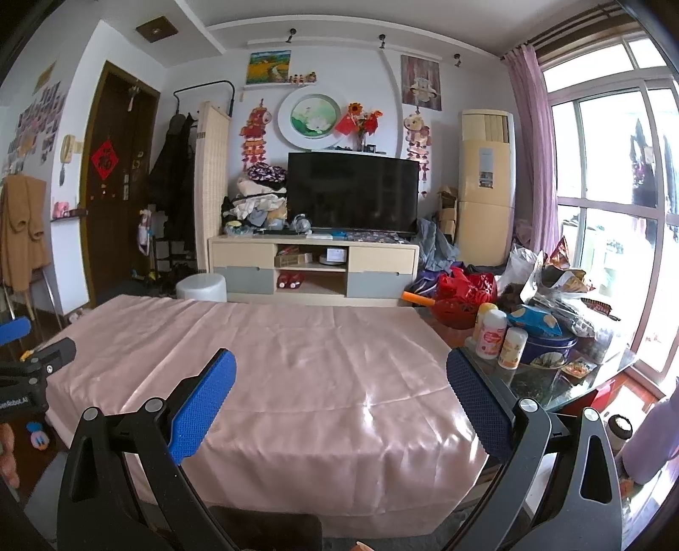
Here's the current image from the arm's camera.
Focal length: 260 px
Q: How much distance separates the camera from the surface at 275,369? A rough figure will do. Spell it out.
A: forty-five centimetres
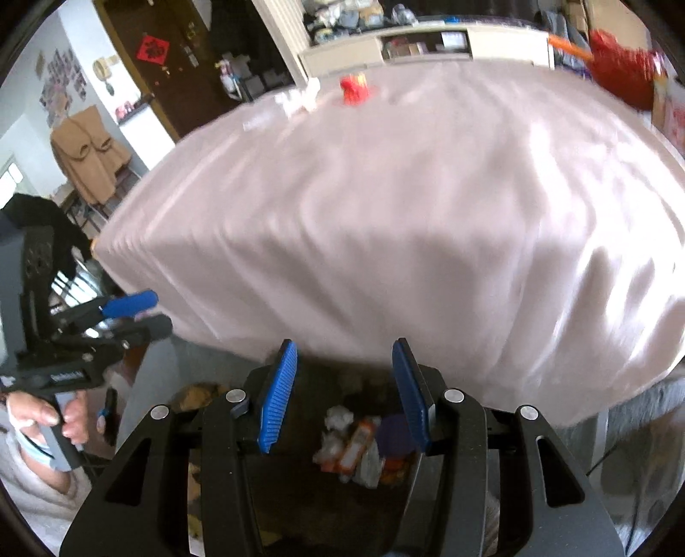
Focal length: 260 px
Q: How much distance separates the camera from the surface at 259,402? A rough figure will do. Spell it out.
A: eight centimetres
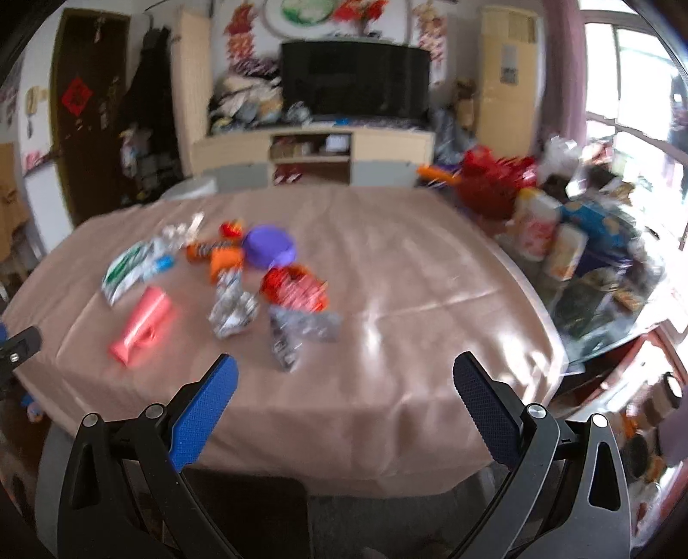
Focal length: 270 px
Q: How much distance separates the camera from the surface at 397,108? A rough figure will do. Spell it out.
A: one hundred fifty-six centimetres
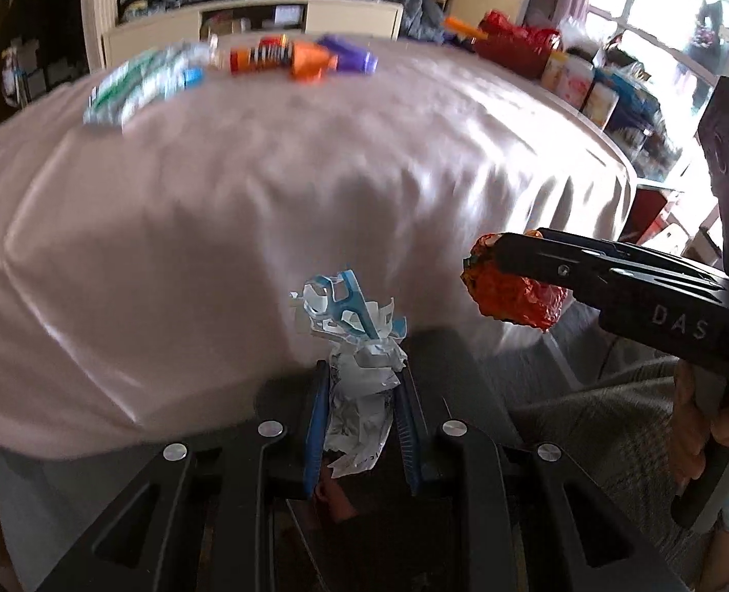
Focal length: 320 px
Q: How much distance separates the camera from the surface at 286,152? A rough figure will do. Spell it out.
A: fifteen centimetres
